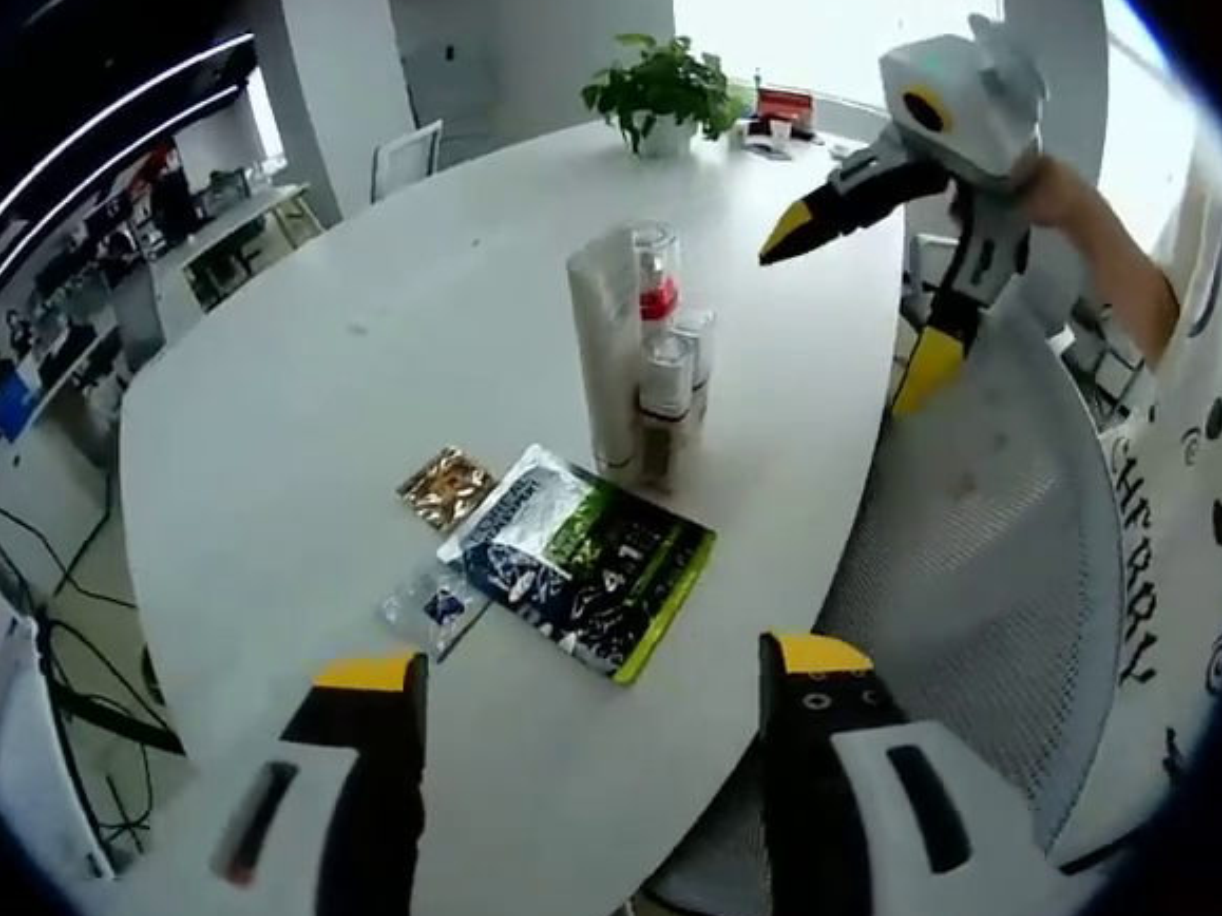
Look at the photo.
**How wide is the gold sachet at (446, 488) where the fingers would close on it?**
I'd put it at 2.5 inches.

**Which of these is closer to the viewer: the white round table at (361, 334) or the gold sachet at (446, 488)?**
That's the gold sachet.

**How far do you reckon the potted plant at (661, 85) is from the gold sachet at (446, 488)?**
It comes to 38.3 inches.

